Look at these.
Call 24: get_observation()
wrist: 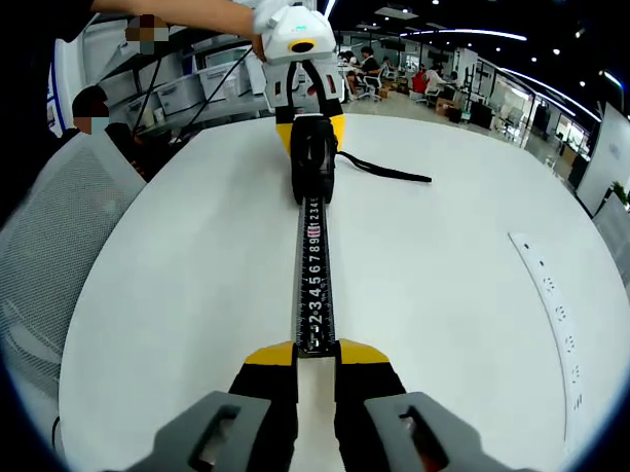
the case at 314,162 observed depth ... 21 cm.
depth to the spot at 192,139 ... 46 cm.
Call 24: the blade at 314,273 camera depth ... 16 cm.
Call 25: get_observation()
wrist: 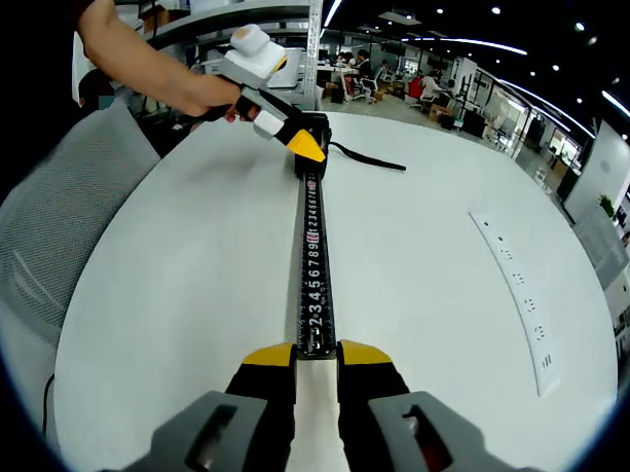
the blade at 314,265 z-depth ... 16 cm.
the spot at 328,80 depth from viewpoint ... 333 cm.
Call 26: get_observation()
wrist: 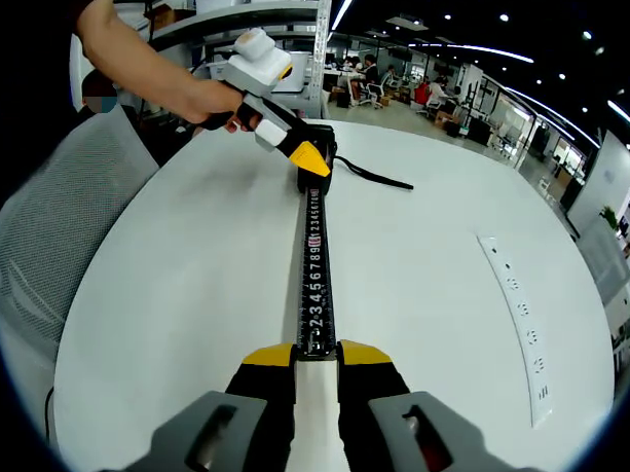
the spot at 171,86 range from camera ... 18 cm.
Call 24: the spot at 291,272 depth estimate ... 18 cm.
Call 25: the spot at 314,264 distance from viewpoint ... 16 cm.
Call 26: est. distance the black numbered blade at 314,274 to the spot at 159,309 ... 16 cm.
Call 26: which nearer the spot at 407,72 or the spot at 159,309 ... The spot at 159,309.
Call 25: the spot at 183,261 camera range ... 20 cm.
